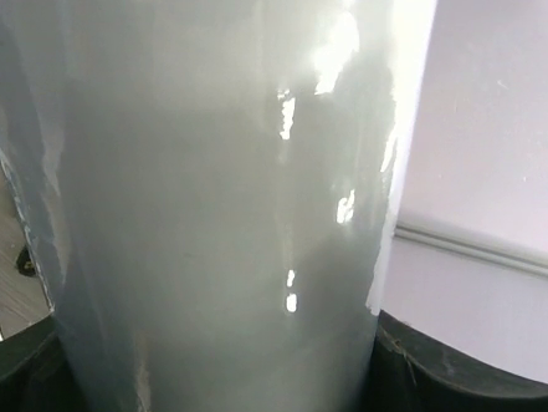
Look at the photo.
As for the point at (323, 8) and the point at (444, 191), the farther away is the point at (444, 191).
As for the point at (531, 183) and the point at (454, 278), the farther away is the point at (454, 278).
As for the point at (232, 315) and the point at (465, 316), the farther away is the point at (465, 316).
By my estimate, the point at (321, 232) is 6.7 centimetres from the camera.
